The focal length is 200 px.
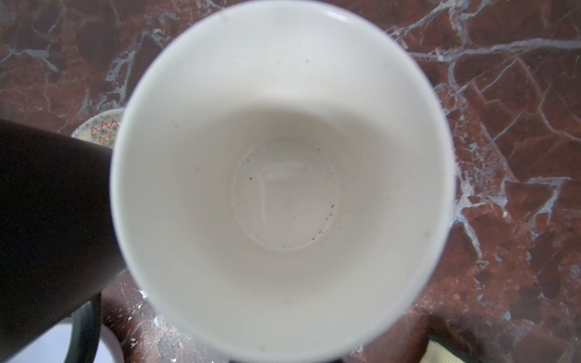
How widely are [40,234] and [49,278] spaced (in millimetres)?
14

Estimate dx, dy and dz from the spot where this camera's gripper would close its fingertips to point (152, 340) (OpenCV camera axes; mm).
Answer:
(-100, 64, 65)

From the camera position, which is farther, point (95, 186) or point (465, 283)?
point (465, 283)

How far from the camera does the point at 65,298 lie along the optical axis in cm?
7.3

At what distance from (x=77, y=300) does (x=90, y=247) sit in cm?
2.2

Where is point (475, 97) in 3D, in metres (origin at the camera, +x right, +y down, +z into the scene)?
(0.137, -0.057, 0.145)

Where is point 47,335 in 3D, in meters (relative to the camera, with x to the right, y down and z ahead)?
(-0.183, 0.112, 0.159)

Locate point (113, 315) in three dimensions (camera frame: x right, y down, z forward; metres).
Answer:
(-0.132, 0.097, 0.160)

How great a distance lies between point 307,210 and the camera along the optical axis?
0.133 metres

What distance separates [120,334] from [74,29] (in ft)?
0.728

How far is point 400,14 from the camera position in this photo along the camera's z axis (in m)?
0.145

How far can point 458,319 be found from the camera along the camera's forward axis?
0.151 metres

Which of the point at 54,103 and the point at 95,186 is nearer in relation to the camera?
the point at 95,186

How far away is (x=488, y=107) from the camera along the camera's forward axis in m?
0.145

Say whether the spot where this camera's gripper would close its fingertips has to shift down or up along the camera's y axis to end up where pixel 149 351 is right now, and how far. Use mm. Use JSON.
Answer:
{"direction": "down", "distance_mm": 73}

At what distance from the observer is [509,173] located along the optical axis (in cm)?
14.6

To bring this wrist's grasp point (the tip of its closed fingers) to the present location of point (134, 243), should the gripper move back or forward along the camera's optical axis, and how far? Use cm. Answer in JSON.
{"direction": "back", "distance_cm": 4.2}

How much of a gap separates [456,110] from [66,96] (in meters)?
0.290

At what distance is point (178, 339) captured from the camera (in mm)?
159

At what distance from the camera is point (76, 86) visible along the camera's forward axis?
155 mm

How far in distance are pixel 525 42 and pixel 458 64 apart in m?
0.046

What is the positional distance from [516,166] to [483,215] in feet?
0.130

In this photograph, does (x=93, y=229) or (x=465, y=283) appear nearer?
(x=93, y=229)

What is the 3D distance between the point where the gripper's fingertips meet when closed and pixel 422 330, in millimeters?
131

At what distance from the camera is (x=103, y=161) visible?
0.316 feet
